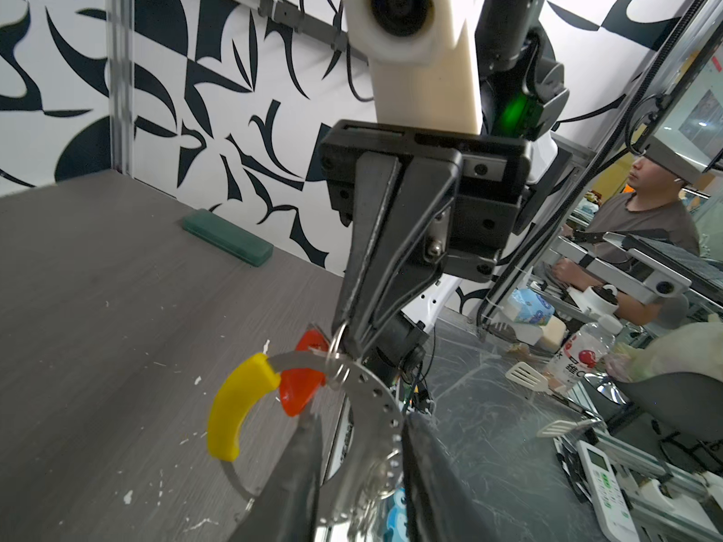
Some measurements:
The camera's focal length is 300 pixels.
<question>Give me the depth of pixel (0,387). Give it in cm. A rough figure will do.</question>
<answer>about 34 cm</answer>
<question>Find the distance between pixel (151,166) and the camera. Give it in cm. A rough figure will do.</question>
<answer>about 79 cm</answer>
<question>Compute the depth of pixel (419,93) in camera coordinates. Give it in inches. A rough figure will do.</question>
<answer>about 5 in</answer>
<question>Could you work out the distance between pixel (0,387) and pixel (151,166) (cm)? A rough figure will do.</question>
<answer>about 60 cm</answer>
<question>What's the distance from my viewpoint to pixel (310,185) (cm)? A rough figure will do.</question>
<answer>about 74 cm</answer>
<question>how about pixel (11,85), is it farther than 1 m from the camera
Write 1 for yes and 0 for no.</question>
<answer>0</answer>
